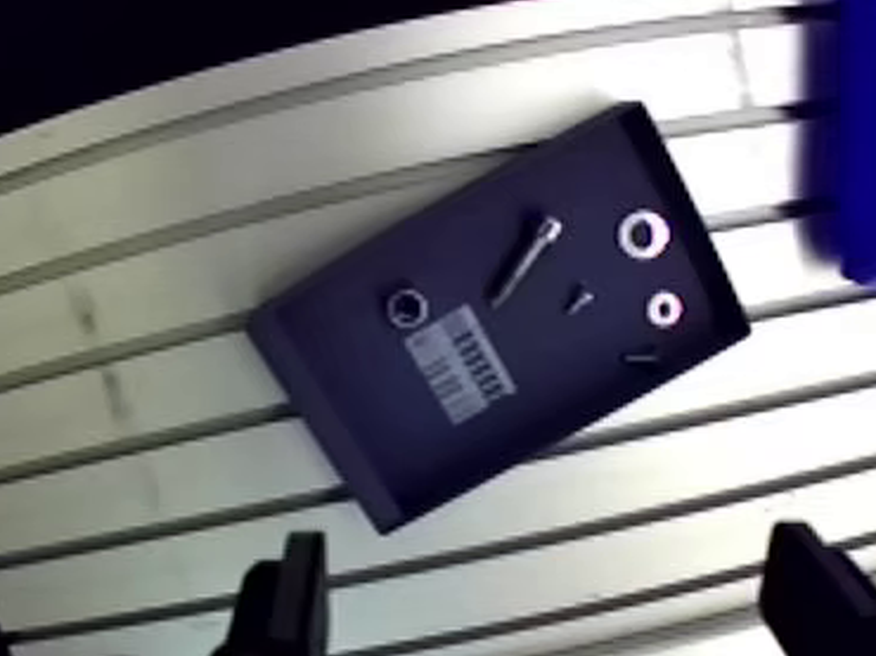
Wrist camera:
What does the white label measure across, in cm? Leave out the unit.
3.6
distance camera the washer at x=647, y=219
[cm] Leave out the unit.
41.3
